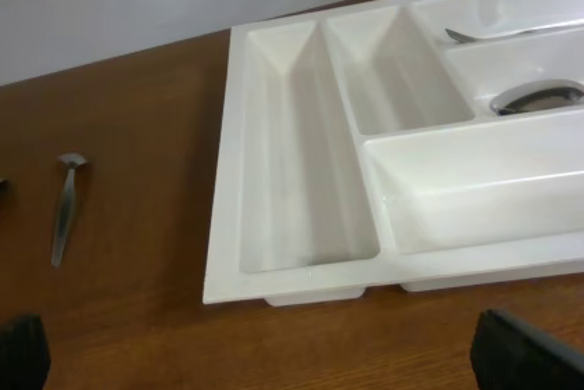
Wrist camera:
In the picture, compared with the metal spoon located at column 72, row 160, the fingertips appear lower.
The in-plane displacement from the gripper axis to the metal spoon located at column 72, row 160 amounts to 17.5 cm left and 9.5 cm down.
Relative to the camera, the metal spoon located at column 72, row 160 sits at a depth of 41.0 cm.
